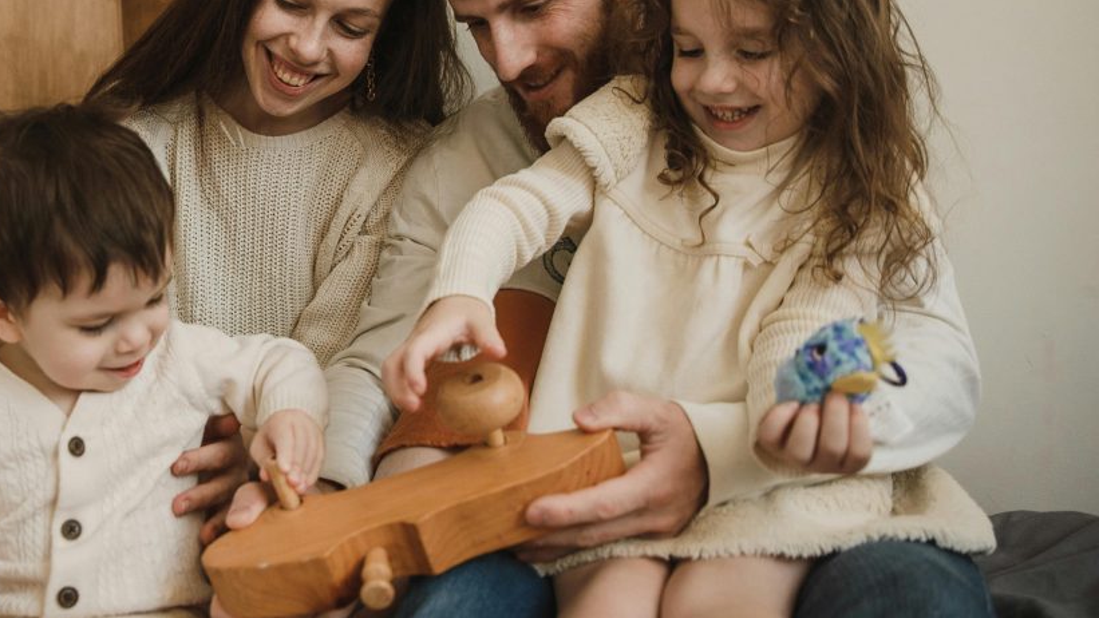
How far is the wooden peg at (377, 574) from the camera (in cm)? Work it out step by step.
Opposite edges: (377, 546), (377, 611)
True size ≈ 4.7 cm
Size in pixels = 611 − 546 = 65 px
Focal length ≈ 1080 px
Depth = focal length × true size / size in pixels = 1080 × 4.7 / 65 = 78.1 cm
